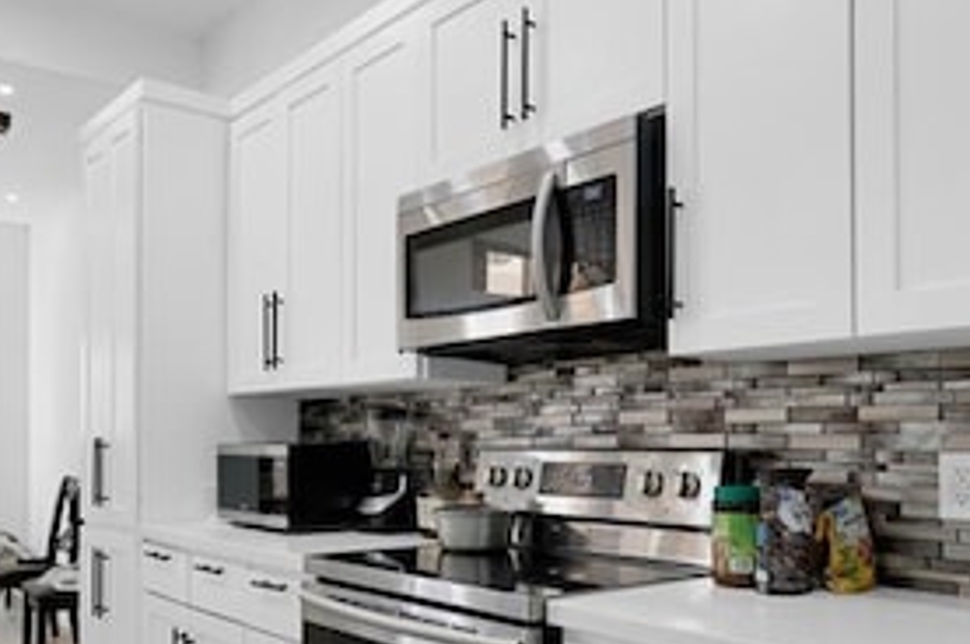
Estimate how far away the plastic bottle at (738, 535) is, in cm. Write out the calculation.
Opposite edges: (736, 482), (734, 586)
Actual span ~ 20.4 cm
Span in pixels = sqrt((736 - 734)**2 + (586 - 482)**2) = 104 px
Focal length ~ 960 px
Distance = focal length * actual span / span in pixels = 960 * 20.4 / 104 = 188.3 cm
